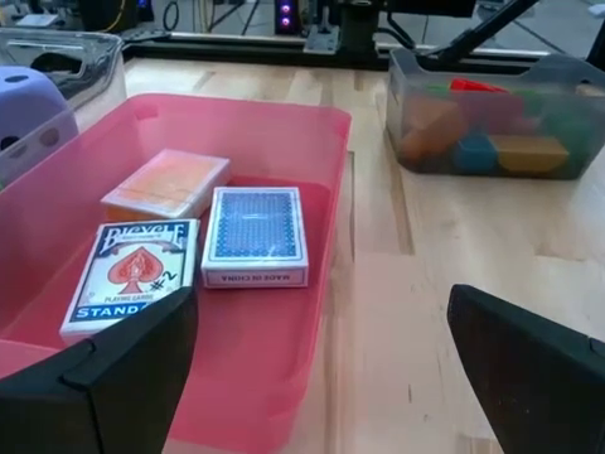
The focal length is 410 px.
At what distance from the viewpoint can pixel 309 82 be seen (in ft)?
1.92

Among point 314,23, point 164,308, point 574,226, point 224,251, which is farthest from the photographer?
point 314,23

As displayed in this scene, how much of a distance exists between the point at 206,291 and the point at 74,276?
8.9 cm

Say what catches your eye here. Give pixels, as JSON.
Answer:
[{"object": "clear tray", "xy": [106, 57]}]

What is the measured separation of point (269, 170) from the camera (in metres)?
0.36

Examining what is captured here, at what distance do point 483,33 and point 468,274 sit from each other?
1.548ft

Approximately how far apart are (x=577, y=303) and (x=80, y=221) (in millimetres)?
339

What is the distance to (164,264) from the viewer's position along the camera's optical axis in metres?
0.24

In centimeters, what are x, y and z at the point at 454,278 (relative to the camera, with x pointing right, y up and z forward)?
(10.2, -3.4, 27.6)

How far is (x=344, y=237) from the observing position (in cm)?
30.7

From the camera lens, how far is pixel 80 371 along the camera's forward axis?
61 millimetres

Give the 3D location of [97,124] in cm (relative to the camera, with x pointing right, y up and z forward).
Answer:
(-15.2, 7.6, 29.8)

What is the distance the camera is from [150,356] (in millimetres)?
76

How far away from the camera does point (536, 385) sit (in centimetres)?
7.6

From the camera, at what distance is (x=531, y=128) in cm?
35.6

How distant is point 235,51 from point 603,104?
501 millimetres

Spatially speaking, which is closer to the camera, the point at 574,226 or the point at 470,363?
the point at 470,363

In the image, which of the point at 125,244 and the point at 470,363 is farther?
the point at 125,244
